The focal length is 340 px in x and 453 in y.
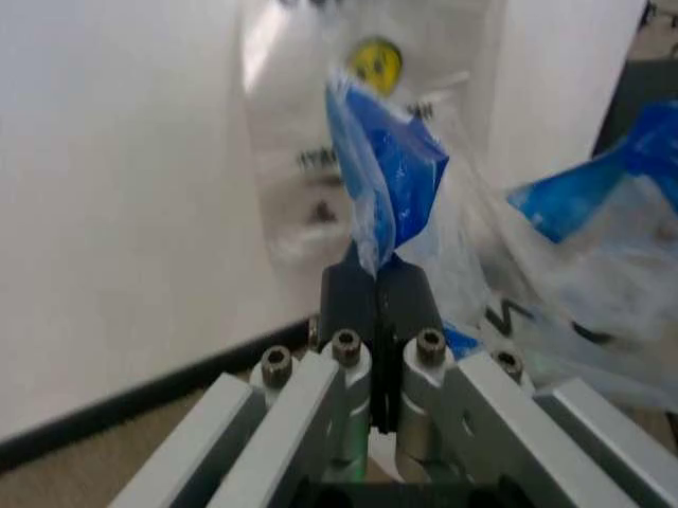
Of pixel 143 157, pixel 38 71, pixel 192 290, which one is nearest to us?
pixel 38 71

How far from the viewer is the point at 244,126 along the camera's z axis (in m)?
0.41

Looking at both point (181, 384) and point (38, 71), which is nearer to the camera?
point (38, 71)

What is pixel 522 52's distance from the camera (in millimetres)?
513

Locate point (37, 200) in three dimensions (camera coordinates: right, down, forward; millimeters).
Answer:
(-327, -49, 373)

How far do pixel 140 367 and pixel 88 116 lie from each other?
30.2 centimetres

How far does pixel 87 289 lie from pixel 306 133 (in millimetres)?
323

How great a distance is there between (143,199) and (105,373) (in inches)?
9.33

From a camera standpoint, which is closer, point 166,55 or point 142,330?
point 166,55

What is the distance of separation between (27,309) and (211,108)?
302 mm

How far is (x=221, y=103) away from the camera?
395 millimetres

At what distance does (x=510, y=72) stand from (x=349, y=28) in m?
0.29

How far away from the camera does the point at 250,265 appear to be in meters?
0.52

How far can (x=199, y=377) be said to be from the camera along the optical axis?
57.8 cm

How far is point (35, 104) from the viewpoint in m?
0.33

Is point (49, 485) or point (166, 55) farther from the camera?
point (49, 485)

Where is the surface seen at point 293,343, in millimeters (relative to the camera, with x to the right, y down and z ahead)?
(-77, 114, 623)

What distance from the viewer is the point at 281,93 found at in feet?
1.20

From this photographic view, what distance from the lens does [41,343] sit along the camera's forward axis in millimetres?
455

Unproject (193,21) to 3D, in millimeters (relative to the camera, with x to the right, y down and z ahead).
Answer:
(-146, -182, 348)

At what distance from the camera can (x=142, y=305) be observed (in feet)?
1.58

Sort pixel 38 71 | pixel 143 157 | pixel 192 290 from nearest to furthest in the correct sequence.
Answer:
pixel 38 71
pixel 143 157
pixel 192 290

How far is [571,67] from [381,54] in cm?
36.4
